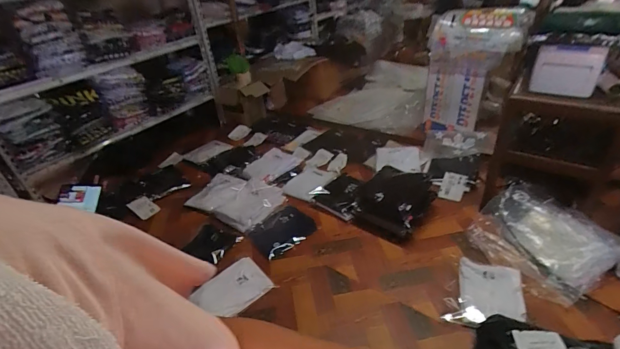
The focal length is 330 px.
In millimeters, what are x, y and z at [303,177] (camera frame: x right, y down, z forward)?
(-35, 16, 1905)

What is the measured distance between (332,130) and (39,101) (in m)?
1.706

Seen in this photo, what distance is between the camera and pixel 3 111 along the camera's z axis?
64.70 inches

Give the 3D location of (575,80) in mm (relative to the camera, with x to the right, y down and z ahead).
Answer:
(902, -319, 1119)

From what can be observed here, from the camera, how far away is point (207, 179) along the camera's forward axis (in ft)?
6.815

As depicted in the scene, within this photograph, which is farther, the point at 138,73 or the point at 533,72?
the point at 138,73

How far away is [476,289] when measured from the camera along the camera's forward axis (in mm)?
1186

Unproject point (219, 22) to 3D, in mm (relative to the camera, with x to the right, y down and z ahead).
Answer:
(-674, -1129, 2449)

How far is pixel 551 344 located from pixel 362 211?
2.642 ft

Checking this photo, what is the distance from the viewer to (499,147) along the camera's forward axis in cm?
146.1

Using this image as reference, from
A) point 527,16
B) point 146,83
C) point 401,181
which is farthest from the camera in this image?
point 146,83

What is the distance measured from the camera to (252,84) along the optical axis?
2572 millimetres

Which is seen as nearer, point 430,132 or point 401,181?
point 401,181

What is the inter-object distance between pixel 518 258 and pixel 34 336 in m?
1.472

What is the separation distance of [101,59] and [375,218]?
1.758 m

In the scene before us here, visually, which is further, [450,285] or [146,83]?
[146,83]

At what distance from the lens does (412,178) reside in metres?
1.545

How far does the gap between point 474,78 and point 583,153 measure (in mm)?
838

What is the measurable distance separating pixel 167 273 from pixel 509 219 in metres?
1.469

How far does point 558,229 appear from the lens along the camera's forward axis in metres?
1.249

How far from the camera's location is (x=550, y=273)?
3.908 feet

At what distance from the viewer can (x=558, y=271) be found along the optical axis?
3.921ft

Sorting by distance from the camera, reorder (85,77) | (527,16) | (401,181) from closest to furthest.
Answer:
(401,181)
(527,16)
(85,77)
